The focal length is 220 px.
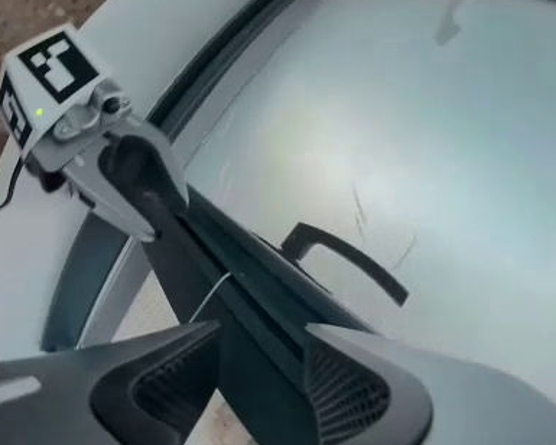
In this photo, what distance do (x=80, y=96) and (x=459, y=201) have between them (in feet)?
1.12

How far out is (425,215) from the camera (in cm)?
19.1

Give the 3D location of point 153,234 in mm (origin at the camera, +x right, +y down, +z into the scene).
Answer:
(-106, 11, 169)

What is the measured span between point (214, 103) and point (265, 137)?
0.656 feet

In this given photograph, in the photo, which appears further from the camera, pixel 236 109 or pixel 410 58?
pixel 236 109

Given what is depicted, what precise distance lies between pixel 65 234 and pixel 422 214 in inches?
27.86

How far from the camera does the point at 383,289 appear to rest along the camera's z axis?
0.18 m

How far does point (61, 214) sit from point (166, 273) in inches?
16.50

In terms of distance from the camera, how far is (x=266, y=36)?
43.9 cm

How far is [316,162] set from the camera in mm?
277

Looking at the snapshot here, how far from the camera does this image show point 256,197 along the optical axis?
310mm

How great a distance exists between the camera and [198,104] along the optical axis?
0.42m

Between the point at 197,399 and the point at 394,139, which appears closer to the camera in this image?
the point at 197,399

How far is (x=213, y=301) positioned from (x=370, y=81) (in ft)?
1.16

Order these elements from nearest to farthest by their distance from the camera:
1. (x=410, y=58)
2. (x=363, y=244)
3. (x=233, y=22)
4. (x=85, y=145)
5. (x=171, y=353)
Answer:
(x=171, y=353) → (x=85, y=145) → (x=363, y=244) → (x=410, y=58) → (x=233, y=22)

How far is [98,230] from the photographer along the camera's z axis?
1.452 ft

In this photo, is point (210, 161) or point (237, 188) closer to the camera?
point (237, 188)

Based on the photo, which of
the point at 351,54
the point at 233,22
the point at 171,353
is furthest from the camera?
the point at 233,22

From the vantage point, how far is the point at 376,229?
0.695ft

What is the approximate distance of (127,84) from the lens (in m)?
0.36

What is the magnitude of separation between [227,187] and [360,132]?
0.22 m

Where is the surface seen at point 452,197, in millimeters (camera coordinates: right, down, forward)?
(171, -24, 182)

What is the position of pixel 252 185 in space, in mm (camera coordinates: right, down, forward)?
(-39, -56, 323)
